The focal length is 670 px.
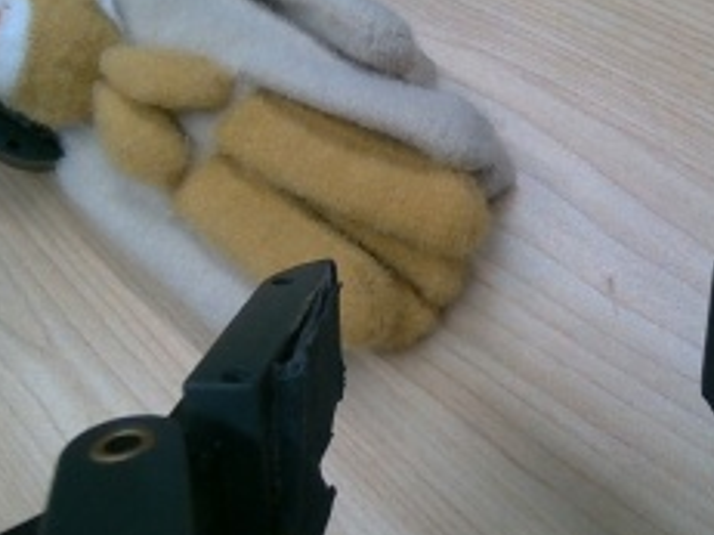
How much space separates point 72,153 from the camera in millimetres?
196

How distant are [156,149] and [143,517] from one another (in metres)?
0.123

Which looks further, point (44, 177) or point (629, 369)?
point (44, 177)

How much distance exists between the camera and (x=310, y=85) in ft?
0.522

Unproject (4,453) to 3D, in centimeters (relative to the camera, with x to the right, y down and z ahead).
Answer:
(-8.4, 4.5, 17.8)

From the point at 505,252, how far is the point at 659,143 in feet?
0.169

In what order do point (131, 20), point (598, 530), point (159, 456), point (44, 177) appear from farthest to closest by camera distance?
point (44, 177), point (131, 20), point (598, 530), point (159, 456)

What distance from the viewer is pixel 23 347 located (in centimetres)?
19.0

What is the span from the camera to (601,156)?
17.0 centimetres

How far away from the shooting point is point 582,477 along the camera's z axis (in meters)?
0.140

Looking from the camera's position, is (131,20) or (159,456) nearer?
(159,456)

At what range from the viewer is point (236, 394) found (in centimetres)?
7.0

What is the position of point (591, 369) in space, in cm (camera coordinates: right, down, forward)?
(5.4, 2.4, 14.9)

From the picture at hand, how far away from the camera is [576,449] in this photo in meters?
0.143

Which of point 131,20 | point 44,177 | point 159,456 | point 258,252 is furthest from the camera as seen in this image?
point 44,177

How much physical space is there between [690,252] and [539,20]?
0.279 feet

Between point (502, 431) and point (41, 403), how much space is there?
0.377ft

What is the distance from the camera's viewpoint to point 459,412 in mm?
153

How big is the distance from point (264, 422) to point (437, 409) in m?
0.089

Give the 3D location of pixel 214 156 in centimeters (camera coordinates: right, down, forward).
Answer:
(-3.3, -2.7, 16.9)

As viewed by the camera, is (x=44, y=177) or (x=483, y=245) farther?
(x=44, y=177)

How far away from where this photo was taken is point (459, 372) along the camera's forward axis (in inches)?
6.17
